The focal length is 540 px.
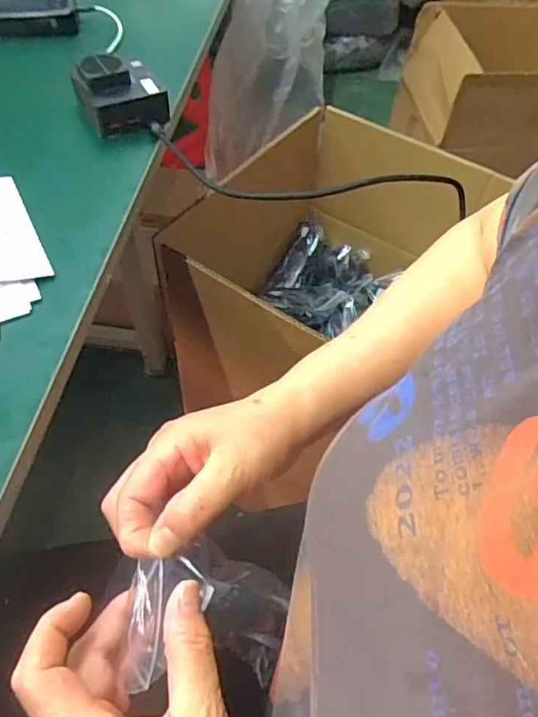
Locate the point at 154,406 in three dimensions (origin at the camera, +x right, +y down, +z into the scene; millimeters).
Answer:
(-264, 110, 1265)

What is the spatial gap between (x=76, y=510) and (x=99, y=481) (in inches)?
2.91

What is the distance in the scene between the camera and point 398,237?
0.919m

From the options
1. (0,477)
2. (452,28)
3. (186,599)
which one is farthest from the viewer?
(452,28)

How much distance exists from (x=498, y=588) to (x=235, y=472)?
0.591 feet

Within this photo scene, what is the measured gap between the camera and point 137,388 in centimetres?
124.8

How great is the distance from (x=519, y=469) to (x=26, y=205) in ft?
1.446

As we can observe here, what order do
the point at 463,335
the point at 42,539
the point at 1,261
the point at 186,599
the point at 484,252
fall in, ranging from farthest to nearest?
the point at 42,539, the point at 1,261, the point at 484,252, the point at 186,599, the point at 463,335

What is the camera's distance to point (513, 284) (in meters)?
0.187

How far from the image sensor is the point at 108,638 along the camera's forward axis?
0.955 feet

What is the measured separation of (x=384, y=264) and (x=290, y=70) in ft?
1.326

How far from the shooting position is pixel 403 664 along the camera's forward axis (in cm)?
16.9

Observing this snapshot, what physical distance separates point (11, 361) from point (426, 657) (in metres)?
0.315

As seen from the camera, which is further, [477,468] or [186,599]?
[186,599]

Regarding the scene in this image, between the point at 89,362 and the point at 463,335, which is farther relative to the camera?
the point at 89,362

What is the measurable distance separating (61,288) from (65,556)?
2.817ft

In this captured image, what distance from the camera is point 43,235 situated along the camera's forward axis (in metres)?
0.439

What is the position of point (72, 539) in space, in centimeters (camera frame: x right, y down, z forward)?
(-39.9, 36.7, 112.5)

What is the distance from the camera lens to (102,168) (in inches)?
20.43

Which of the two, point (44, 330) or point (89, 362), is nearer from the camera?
point (44, 330)

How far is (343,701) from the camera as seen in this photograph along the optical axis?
0.181 m

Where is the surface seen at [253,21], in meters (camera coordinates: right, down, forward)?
(-0.025, -0.557, 0.892)

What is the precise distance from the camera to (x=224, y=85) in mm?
969
